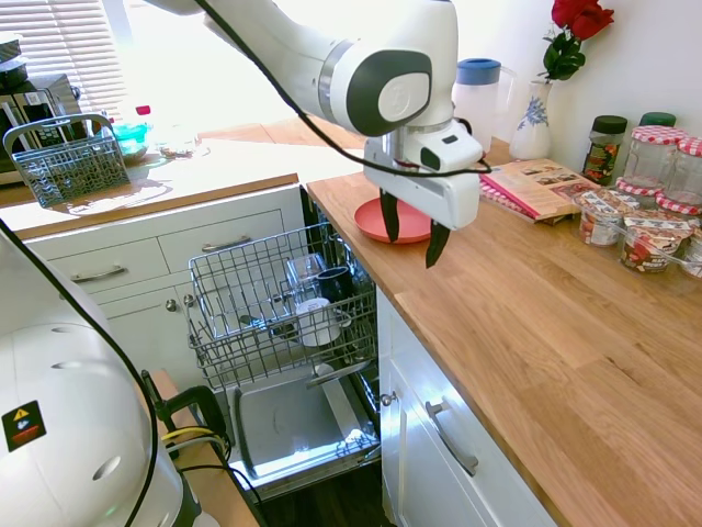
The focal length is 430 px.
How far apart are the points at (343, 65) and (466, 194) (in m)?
0.211
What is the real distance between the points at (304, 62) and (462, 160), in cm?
21.0
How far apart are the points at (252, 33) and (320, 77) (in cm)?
7.8
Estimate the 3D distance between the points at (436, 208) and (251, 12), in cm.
30.8
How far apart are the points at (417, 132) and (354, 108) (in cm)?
11.5
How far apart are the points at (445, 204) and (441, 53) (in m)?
0.175
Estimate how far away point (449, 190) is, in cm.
52.3
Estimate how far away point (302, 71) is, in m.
0.468
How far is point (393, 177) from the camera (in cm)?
61.2
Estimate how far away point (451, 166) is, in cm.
49.6
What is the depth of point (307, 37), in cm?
47.1
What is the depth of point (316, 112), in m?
0.489
